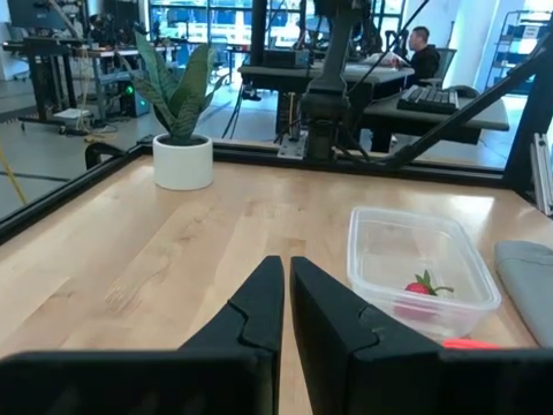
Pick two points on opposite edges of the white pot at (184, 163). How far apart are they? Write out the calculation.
True size ≈ 9.3 cm
Opposite edges: (153, 161), (212, 161)
Size in the image = 212 − 153 = 59 px
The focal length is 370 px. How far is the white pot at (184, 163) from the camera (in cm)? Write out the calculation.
Distance = focal length × true size ÷ size in the image = 370 × 9.3 ÷ 59 = 58.3 cm
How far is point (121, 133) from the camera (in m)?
3.632
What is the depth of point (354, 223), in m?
0.404
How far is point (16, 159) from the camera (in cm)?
302.5
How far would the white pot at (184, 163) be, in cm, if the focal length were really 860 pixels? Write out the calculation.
Distance = focal length × true size ÷ size in the image = 860 × 9.3 ÷ 59 = 135.6 cm
